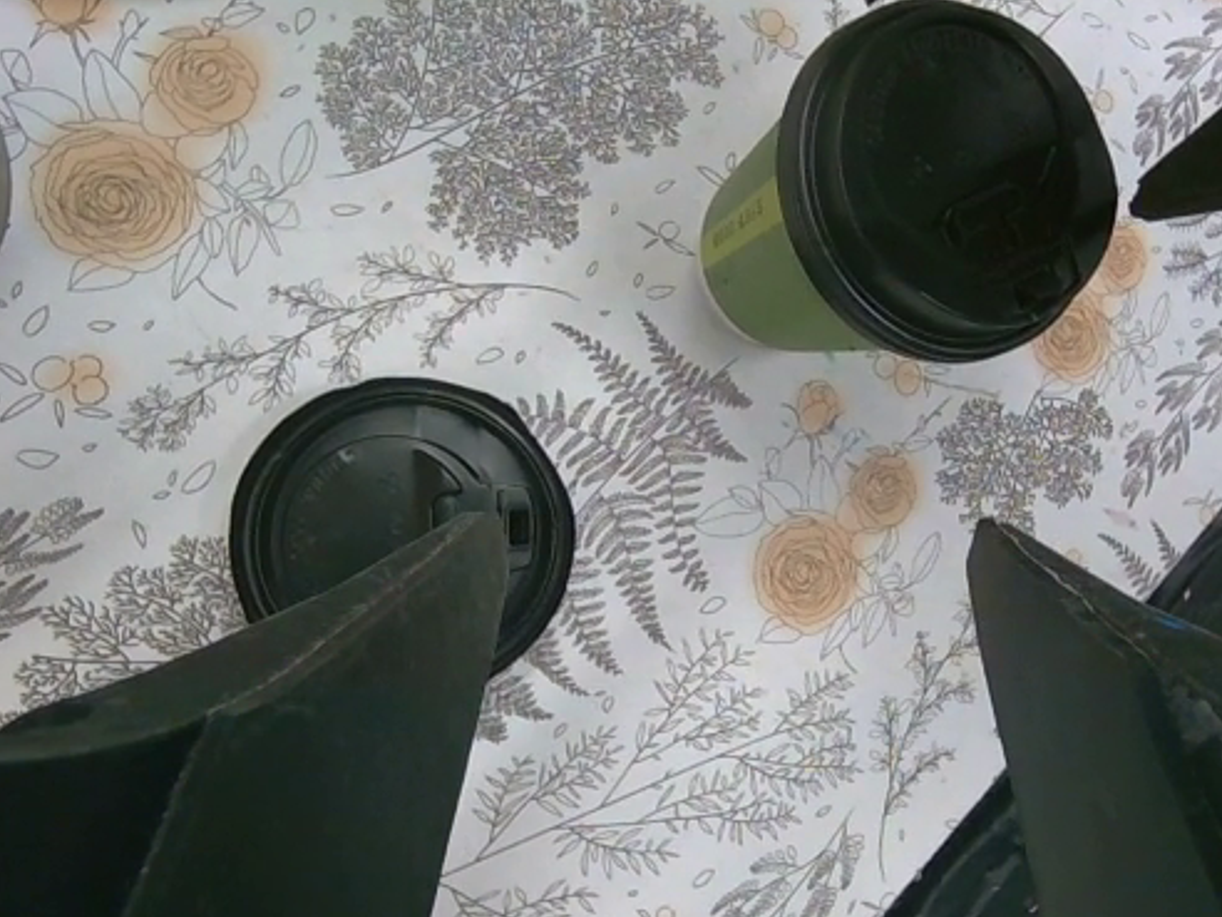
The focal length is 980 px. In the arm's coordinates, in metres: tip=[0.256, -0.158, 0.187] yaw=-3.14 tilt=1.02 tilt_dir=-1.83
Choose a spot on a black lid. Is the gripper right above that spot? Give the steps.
Black lid: pixel (945, 167)
Where the gripper would land: (540, 526)
Gap right in the image ~ 0.071 m
Gap up in the image ~ 0.085 m
Image right, in the arm's axes = (cos(yaw), sin(yaw)) = (cos(-3.14), sin(-3.14)) = (-1.000, -0.002)
Image up, in the arm's axes = (-sin(yaw), cos(yaw)) = (0.002, -1.000)
Move = gap right * image right + gap up * image up = 0.071 * (-1.000, -0.002) + 0.085 * (0.002, -1.000) = (-0.071, -0.085) m
Goal = tip + move = (0.256, -0.158) + (-0.071, -0.085) = (0.185, -0.243) m
Length of the move = sqrt((-0.071)**2 + (-0.085)**2) = 0.111 m
Lined up (within 0.02 m)? 0.111 >= 0.02, so no
